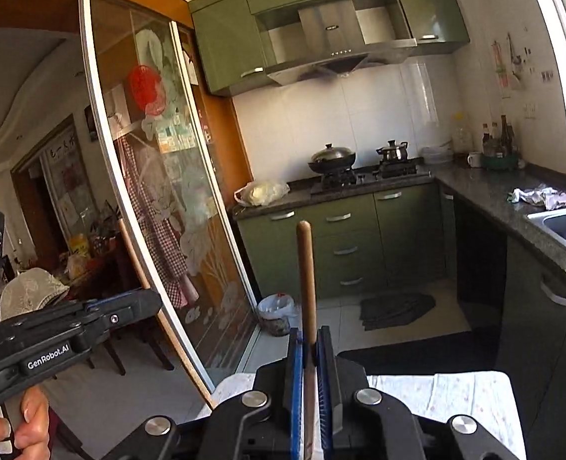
(1) Compute the depth of the spot at (290, 169) in camera coordinates.
Solution: about 8 ft
(2) Need to know the nearer one: the spot at (262, 304) or the spot at (534, 375).
Solution: the spot at (534, 375)
(3) Camera distance of the spot at (452, 25)?
Solution: about 5 ft
(4) Compared to the spot at (210, 377), how much farther from the lens is the spot at (67, 230)?
Solution: about 6 ft
(5) How far apart, point to point, are the spot at (67, 230) and the spot at (262, 304)?
Solution: about 10 ft
(6) Find the real distance, not the image one, between the spot at (452, 25) and the spot at (210, 377).
Solution: about 8 ft
(7) Depth to the spot at (336, 287), please.
Solution: about 7 ft
(8) distance from the spot at (534, 375) to the spot at (336, 287)?
Solution: about 5 ft
